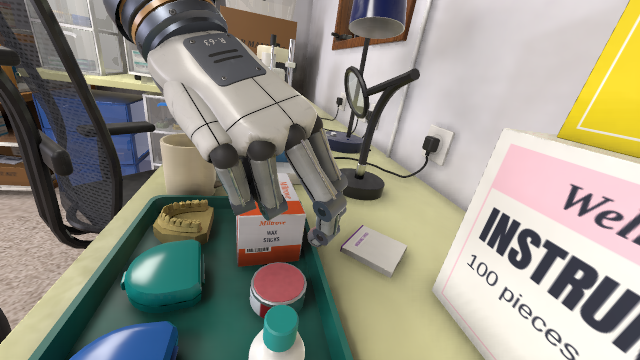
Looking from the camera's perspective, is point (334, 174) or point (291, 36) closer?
point (334, 174)

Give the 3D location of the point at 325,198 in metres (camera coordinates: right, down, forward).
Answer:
(0.003, 0.011, 0.153)

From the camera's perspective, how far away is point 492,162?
23.9 cm

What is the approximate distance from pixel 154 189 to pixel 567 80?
68.0 cm

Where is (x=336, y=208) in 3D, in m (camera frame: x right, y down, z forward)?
(0.010, 0.018, 0.155)

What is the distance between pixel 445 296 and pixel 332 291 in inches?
5.15

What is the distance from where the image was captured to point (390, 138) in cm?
81.7

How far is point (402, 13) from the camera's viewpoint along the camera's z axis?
523mm

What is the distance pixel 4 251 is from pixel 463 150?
1.955 m

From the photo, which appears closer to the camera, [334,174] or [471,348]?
[334,174]

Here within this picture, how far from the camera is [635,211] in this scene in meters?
0.149

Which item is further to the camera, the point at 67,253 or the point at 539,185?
the point at 67,253

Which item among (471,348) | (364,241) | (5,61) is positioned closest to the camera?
(471,348)

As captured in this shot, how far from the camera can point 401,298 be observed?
0.957 feet

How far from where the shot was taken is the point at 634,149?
17.4cm

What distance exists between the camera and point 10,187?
60.82 inches

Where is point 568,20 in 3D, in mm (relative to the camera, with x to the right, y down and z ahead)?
(375, -241, 376)

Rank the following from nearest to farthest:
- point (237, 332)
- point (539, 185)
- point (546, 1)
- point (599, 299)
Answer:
point (599, 299)
point (539, 185)
point (237, 332)
point (546, 1)

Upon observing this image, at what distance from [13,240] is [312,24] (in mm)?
2329

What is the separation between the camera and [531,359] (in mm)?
200

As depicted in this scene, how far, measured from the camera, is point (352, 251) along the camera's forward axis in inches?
13.50

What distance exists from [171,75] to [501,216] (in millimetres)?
282

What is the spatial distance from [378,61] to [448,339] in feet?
3.055
